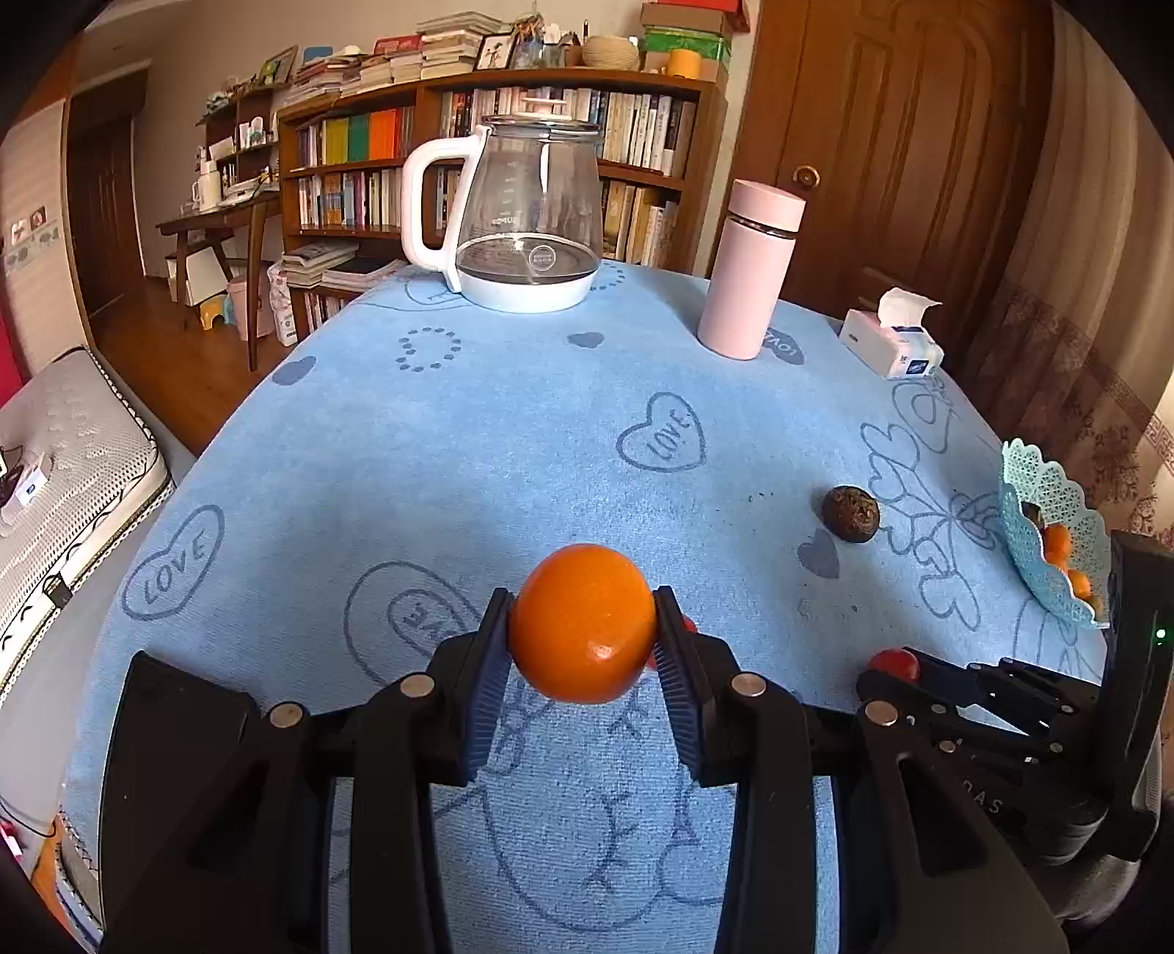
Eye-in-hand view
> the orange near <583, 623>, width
1.4 inches
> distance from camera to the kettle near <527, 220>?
13.8 inches
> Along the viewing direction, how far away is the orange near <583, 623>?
3.8 inches
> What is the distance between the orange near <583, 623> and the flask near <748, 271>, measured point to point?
13.6 inches
